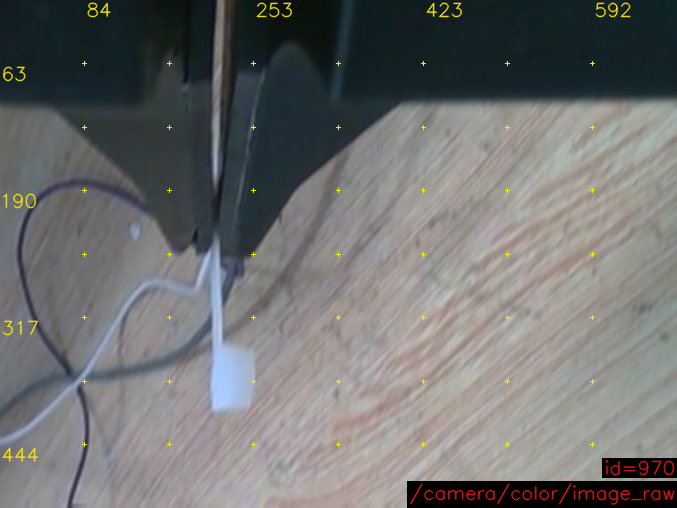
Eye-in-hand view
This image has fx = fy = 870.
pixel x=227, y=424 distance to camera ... 279 mm.
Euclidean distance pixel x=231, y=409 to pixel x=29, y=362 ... 104 mm.
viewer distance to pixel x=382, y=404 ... 245 mm.
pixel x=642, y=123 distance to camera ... 196 mm.
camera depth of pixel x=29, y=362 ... 329 mm.
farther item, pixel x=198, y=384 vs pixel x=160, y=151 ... Pixel x=198, y=384.
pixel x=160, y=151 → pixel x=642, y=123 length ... 131 mm.
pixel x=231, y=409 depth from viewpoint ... 273 mm.
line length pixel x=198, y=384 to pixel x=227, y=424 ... 16 mm.
